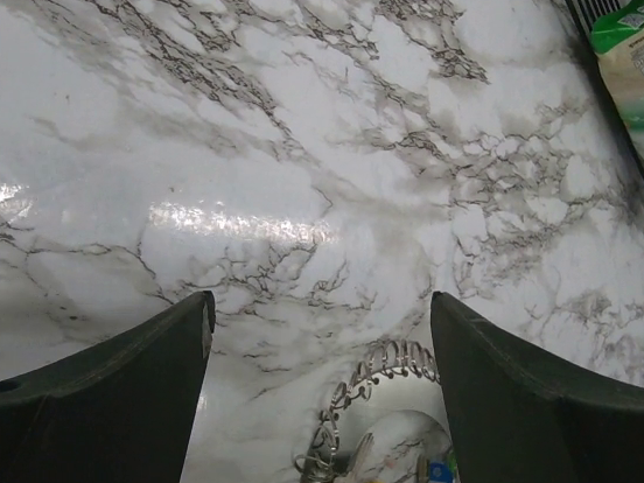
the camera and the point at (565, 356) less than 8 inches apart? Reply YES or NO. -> NO
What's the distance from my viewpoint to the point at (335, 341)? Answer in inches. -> 10.5
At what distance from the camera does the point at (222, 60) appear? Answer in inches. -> 9.0
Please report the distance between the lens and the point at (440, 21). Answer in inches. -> 12.9
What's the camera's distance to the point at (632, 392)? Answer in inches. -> 2.7
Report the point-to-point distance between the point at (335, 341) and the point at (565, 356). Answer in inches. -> 11.3
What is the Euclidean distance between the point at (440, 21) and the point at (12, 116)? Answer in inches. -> 10.9
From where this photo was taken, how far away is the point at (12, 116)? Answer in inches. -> 7.0
